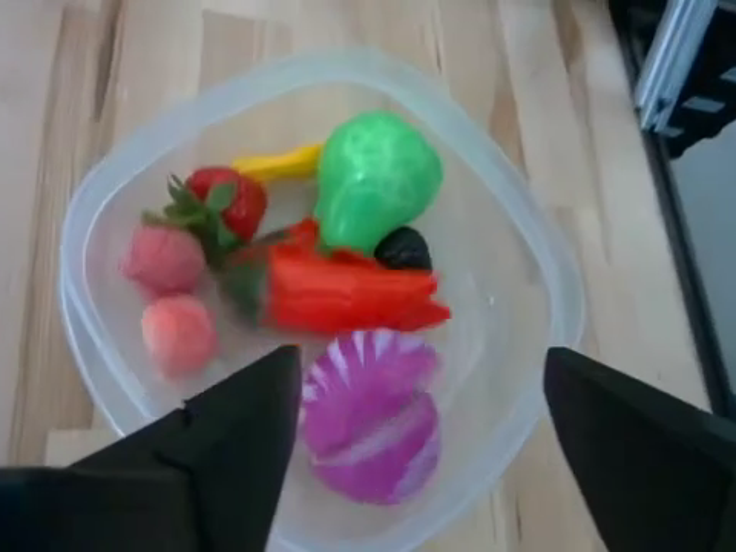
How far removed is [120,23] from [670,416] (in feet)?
0.849

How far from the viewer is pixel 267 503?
0.086 metres

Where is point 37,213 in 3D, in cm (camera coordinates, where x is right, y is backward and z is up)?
(-12.8, -19.3, 2.4)

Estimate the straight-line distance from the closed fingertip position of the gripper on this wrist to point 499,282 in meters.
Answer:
0.147

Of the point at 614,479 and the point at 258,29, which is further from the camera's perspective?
the point at 258,29

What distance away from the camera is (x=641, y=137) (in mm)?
305

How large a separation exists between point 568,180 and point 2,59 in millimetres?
275

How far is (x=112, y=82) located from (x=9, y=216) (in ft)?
0.238

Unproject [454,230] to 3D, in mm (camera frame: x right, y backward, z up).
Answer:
(43, -247, 22)

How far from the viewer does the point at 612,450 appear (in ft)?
0.260

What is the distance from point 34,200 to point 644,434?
8.52 inches

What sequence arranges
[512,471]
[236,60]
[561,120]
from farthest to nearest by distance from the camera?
[561,120]
[236,60]
[512,471]

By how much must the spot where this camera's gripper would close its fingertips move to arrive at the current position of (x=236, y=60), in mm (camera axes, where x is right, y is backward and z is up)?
(-76, -130, 123)

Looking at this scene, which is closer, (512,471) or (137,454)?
(137,454)

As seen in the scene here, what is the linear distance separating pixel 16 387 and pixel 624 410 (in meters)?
0.192

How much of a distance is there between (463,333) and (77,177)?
0.584 ft

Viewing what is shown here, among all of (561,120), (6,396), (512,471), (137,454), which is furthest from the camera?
(561,120)

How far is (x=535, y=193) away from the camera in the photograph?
0.269 meters

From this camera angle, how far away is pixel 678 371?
0.858 feet

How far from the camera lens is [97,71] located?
0.712ft

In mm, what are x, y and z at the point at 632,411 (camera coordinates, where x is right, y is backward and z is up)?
(40, -74, -21)

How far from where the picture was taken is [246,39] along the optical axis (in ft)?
0.801

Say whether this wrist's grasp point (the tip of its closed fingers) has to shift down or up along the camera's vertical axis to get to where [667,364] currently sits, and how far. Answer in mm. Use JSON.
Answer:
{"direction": "down", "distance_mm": 27}

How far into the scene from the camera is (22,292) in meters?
0.184

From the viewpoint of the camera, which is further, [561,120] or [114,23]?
[561,120]

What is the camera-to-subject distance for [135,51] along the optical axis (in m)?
0.225

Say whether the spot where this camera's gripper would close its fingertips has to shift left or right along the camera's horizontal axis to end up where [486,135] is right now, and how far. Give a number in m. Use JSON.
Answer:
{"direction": "right", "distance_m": 0.053}
